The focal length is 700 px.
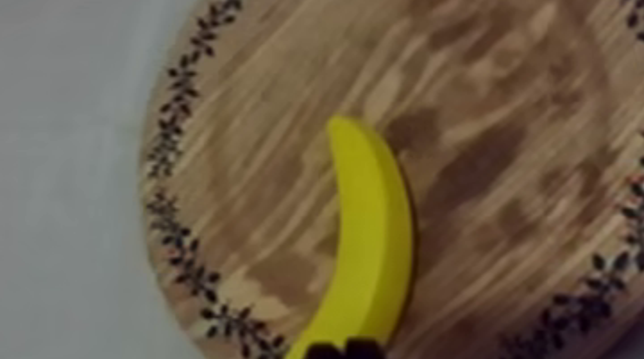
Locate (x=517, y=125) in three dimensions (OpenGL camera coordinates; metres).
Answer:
(0.092, 0.026, -0.319)

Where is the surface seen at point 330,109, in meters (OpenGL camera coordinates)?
(0.004, 0.037, -0.365)

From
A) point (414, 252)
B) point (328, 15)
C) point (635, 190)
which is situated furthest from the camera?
point (328, 15)

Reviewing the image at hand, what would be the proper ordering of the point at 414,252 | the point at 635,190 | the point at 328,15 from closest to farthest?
the point at 635,190 → the point at 414,252 → the point at 328,15

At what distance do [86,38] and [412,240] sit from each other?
0.951 ft

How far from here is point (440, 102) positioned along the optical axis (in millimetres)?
339

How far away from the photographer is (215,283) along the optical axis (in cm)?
35.5

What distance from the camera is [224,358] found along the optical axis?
0.337 meters

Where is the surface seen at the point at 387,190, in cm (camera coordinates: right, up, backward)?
(2.8, -0.5, -30.3)

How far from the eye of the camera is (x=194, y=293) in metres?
0.357

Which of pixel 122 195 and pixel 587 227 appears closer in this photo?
pixel 587 227

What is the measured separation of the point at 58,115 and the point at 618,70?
358mm

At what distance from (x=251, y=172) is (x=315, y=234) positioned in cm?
5.4

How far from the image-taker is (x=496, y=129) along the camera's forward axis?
0.322 meters

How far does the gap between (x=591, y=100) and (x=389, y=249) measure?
11.8 centimetres

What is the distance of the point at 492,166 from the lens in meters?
0.318

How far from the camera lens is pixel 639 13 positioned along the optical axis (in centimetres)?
30.3

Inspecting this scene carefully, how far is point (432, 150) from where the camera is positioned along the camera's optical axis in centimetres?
33.3

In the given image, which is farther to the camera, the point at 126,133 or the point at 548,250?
the point at 126,133

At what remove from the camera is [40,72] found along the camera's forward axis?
48.5 centimetres

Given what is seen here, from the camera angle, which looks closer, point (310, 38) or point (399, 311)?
point (399, 311)

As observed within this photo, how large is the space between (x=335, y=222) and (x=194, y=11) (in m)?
0.168

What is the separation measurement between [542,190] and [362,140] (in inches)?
3.38
